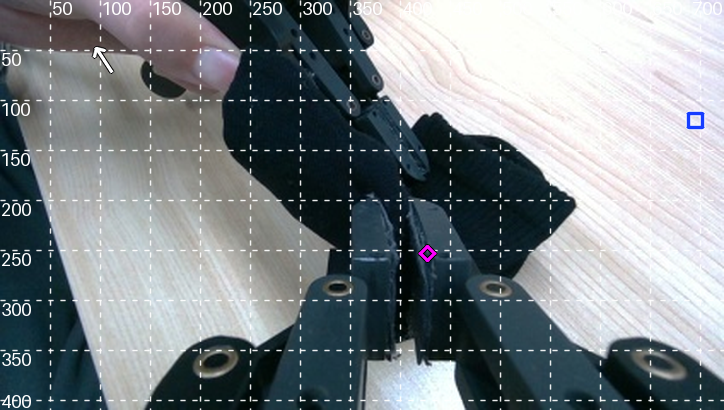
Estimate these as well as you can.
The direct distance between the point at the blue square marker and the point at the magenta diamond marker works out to 9.9 inches.
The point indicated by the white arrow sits 6.1 inches from the camera.
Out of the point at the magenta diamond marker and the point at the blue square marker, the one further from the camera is the point at the blue square marker.
